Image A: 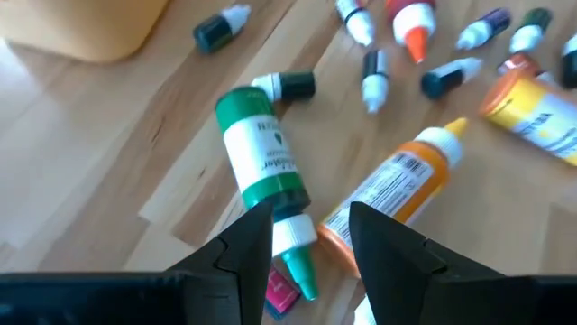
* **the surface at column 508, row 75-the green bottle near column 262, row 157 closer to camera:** the green bottle near column 262, row 157
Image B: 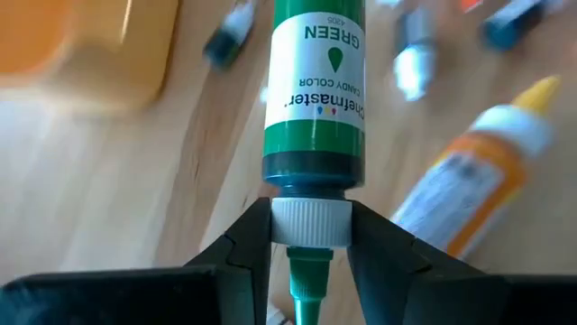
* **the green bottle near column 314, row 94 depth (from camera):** 94 mm
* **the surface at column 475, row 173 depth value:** 124 mm
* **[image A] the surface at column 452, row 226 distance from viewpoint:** 186 mm
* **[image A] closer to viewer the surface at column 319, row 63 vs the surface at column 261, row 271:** the surface at column 261, row 271
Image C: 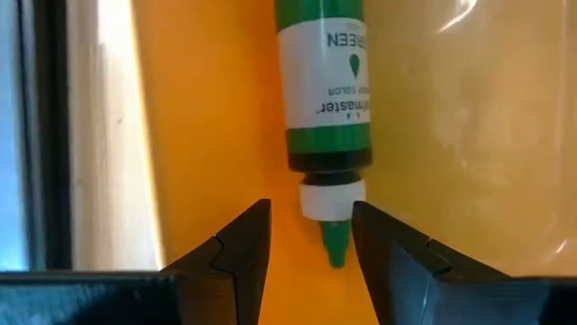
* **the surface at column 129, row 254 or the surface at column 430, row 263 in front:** the surface at column 430, row 263
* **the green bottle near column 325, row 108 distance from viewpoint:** 103 mm
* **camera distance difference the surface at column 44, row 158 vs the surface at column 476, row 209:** 59 mm
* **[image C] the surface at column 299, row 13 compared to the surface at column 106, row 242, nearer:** the surface at column 299, row 13
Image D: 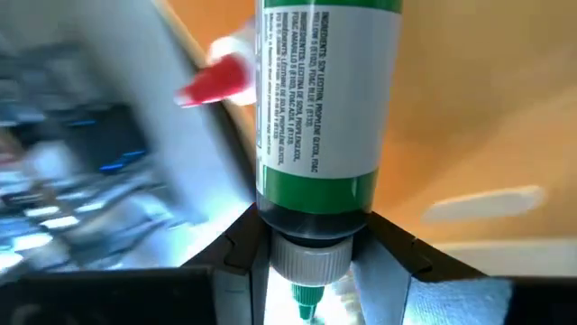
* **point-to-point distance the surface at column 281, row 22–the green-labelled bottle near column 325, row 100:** 20 mm
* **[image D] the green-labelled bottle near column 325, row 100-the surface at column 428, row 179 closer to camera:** the green-labelled bottle near column 325, row 100
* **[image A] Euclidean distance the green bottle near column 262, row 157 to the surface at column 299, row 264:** 60 mm
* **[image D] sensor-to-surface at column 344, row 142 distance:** 72 mm
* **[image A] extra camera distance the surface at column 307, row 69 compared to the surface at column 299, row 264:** 71 mm
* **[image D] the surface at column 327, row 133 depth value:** 70 mm
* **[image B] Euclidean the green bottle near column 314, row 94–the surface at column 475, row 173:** 82 mm
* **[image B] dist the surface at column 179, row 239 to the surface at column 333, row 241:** 145 mm
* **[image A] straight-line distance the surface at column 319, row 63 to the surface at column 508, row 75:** 129 mm
